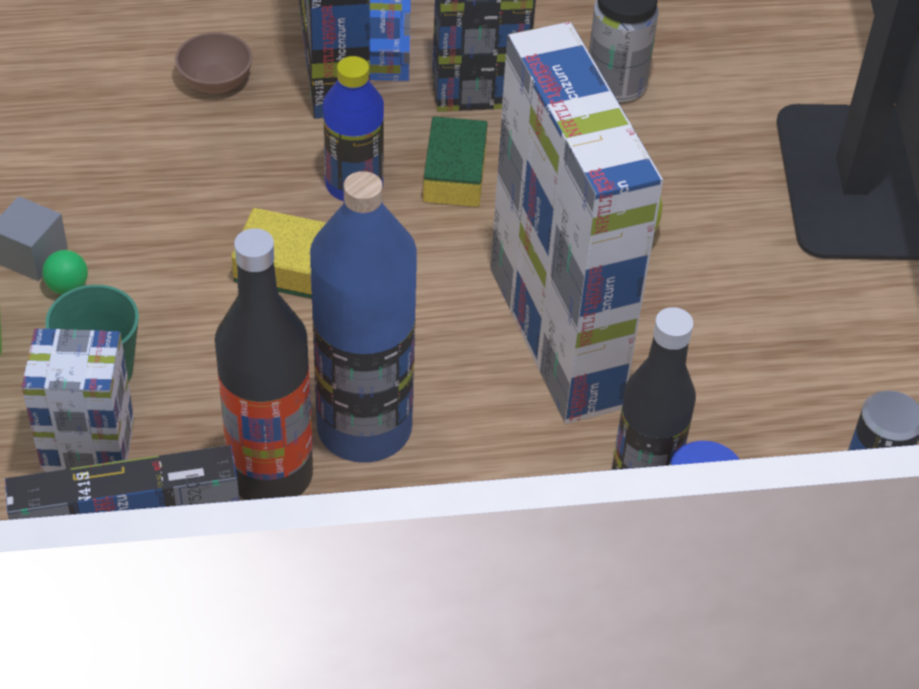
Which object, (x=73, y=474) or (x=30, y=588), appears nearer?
(x=30, y=588)

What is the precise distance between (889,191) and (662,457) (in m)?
0.491

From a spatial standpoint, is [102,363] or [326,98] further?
[326,98]

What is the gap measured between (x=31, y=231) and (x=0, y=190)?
12.4cm

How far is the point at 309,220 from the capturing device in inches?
70.39

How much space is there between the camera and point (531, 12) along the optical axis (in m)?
1.856

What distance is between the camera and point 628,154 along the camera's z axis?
58.47 inches

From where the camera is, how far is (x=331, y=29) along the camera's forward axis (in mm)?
1844

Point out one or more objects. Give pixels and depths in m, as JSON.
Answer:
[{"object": "bottle", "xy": [658, 398], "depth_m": 1.509}]

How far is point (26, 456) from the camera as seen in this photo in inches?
64.66

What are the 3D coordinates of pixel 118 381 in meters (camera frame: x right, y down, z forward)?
(-0.294, 0.032, 1.577)

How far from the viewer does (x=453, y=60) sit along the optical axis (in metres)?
1.895

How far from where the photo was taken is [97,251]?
180.4 centimetres

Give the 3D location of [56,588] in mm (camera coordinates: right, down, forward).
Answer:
(-212, 128, 963)

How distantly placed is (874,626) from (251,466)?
0.640 meters

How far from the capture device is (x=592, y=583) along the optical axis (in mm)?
1027

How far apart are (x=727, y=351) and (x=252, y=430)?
1.594ft

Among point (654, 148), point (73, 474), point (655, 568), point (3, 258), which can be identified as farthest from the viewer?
point (654, 148)
